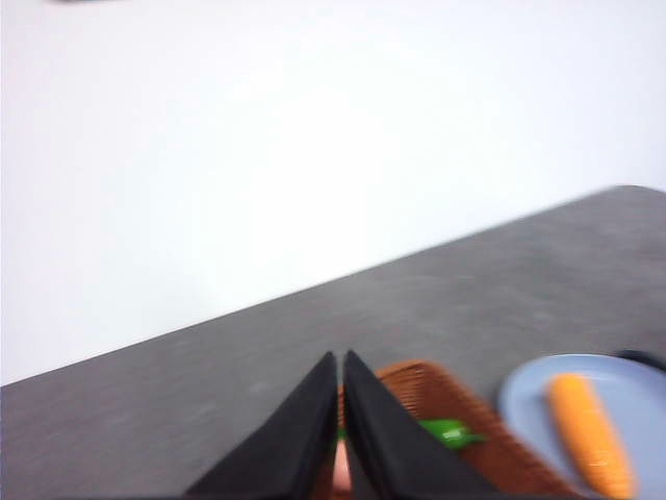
> In this picture, how far from the camera is the spot at x=370, y=411? Report lengths in inches. Roughly is fine.
3
> In this picture, how far from the camera is the spot at x=437, y=257? Report lengths in inches. Roughly is fine.
36
> In this picture, how far from the camera is the spot at x=347, y=372? Report lengths in inches. Roughly is fine.
4
